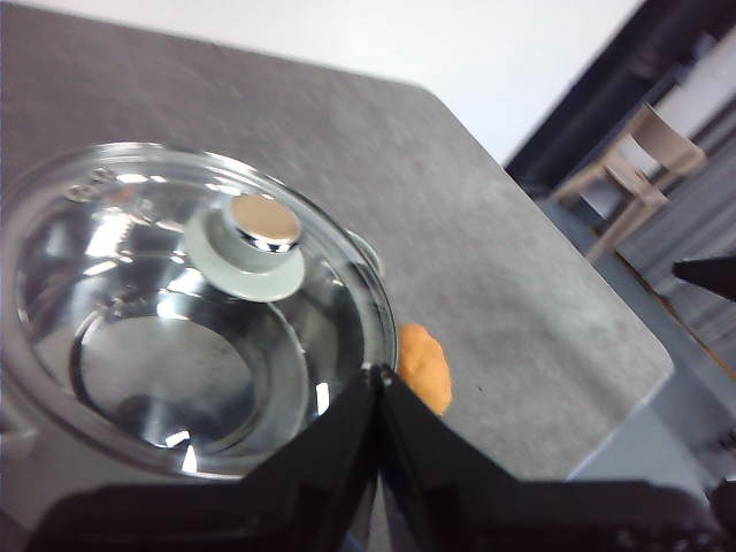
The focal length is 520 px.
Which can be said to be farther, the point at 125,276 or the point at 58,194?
the point at 125,276

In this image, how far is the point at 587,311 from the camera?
85.4 centimetres

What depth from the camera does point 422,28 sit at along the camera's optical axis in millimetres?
1067

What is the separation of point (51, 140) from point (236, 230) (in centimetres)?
34.7

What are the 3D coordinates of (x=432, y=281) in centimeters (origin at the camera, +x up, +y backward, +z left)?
(-0.6, -68.3, -7.4)

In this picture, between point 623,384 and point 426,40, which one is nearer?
point 623,384

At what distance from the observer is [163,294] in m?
0.406

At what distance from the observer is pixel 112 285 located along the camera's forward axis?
0.370 m

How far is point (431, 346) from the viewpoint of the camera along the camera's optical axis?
1.668ft

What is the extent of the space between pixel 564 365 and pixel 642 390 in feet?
0.519

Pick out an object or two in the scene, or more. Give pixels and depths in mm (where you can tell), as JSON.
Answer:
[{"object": "potato", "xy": [424, 366], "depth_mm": 487}, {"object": "lid", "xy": [185, 286], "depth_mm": 412}, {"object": "chair", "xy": [631, 174]}]

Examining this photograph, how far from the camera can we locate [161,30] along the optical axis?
2.466 feet

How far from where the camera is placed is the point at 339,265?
0.408 metres

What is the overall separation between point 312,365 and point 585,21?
1.390 m

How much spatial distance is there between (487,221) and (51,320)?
692 millimetres

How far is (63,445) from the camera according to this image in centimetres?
22.7

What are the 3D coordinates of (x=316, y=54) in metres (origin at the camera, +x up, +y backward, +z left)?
(0.408, -0.962, 0.110)

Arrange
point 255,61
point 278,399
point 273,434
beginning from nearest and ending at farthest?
1. point 273,434
2. point 278,399
3. point 255,61
